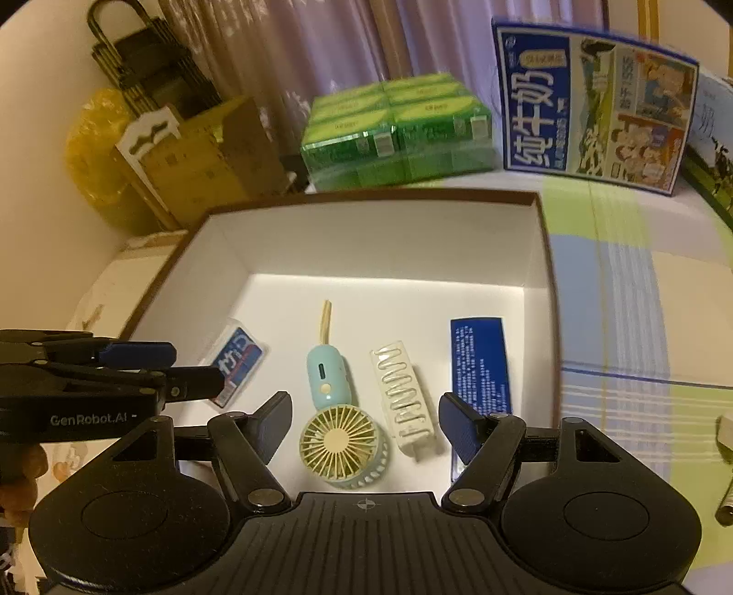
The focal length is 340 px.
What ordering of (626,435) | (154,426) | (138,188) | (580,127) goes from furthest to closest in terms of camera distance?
(138,188) > (580,127) > (626,435) > (154,426)

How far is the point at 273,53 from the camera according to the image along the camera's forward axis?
1.16m

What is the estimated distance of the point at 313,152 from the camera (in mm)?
418

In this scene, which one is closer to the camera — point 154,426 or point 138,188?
point 154,426

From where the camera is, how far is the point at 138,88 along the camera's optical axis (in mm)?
1018

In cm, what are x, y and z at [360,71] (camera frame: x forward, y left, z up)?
(119.7, 2.8, 105.3)

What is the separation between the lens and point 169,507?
0.156 ft

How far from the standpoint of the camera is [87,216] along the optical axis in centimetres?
107.0

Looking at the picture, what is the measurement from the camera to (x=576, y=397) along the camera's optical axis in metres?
0.25

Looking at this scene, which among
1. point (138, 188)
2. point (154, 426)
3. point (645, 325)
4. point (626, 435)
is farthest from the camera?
point (138, 188)

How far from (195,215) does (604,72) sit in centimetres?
125.1

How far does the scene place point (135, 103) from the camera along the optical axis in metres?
1.03

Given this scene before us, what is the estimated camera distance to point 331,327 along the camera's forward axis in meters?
0.35

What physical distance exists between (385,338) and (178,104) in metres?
1.68

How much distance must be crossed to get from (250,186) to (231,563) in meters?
1.15

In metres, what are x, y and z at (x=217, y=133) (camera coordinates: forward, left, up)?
(0.838, 0.443, 0.541)

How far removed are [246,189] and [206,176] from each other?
144 mm

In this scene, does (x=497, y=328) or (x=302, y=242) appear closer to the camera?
(x=497, y=328)

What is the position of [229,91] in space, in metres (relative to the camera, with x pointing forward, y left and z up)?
(1.387, 0.712, 1.164)

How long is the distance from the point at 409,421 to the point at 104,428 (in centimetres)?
18.7

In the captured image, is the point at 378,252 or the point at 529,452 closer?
the point at 529,452

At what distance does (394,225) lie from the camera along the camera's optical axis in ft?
1.00

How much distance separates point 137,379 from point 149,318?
0.644ft
